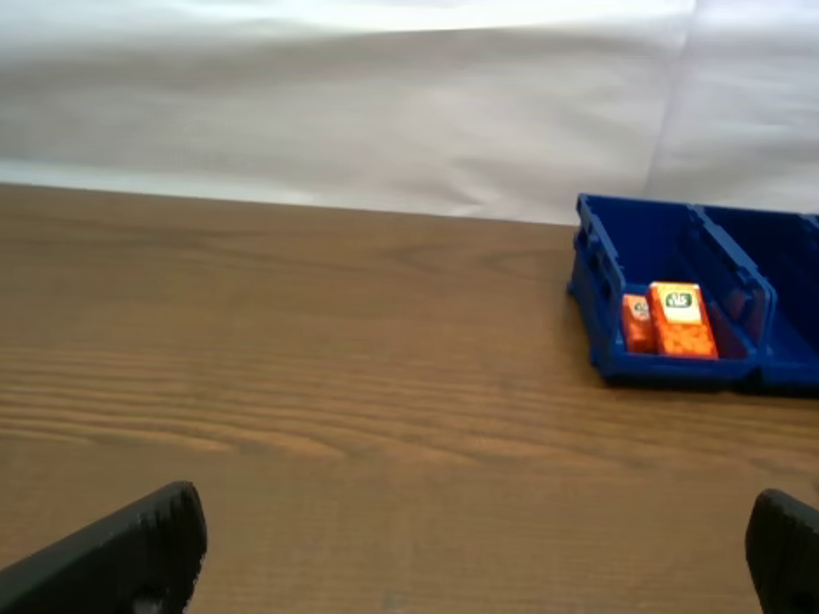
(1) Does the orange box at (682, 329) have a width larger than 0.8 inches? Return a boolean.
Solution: true
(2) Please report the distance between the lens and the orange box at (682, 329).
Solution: The orange box at (682, 329) lies at roughly 383 millimetres from the camera.
